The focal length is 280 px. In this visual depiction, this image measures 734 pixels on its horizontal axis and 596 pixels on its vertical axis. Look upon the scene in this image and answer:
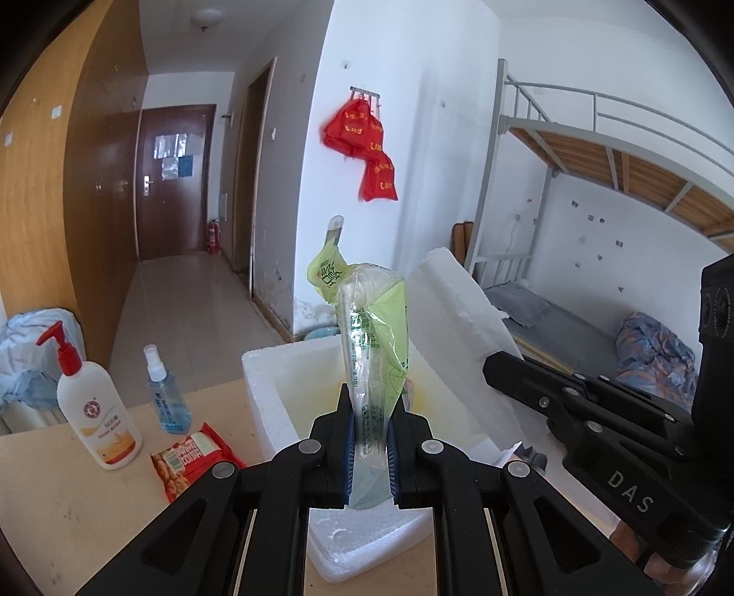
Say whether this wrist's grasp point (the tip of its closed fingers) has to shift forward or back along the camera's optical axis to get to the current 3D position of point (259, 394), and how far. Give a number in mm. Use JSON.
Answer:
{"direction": "forward", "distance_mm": 55}

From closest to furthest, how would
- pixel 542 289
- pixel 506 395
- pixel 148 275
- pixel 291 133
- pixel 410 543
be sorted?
pixel 506 395 → pixel 410 543 → pixel 291 133 → pixel 542 289 → pixel 148 275

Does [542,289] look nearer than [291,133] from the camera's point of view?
No

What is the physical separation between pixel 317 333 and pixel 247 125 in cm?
207.2

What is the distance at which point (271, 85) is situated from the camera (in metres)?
1.425

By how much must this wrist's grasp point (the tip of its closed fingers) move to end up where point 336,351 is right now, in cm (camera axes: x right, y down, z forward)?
(-2.9, -0.5, 12.7)

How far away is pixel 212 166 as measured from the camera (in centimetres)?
282.6

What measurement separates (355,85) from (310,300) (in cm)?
128.9

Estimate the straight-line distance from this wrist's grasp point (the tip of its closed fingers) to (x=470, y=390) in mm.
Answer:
55

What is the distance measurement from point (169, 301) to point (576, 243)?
3319mm

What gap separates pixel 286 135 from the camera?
1.326m

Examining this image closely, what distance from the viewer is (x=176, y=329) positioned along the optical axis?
171.6 cm

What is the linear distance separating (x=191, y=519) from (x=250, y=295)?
7.824 ft

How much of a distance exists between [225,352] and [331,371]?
161.9 centimetres

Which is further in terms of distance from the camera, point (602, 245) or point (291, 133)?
point (602, 245)

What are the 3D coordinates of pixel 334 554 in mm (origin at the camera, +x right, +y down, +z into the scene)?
(-17, 112, 99)

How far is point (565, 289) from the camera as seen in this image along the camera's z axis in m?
1.742

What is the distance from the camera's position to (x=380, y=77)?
1168mm

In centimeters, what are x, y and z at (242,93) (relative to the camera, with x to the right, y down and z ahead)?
(-131.8, -235.7, 201.1)

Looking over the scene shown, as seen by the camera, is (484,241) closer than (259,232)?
No

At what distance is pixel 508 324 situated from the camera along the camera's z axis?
1328 mm

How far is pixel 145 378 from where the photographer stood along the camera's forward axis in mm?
1252

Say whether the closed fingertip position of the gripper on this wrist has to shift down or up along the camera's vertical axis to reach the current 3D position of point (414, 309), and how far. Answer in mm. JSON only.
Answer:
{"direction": "up", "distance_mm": 40}

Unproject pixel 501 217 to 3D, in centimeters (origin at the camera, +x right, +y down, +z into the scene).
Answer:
(108.5, -83.7, 203.0)

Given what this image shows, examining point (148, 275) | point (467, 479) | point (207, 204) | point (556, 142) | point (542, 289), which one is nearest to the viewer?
point (467, 479)

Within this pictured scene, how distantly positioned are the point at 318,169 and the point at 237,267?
1.754 m

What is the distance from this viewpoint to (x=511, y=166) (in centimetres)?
181.8
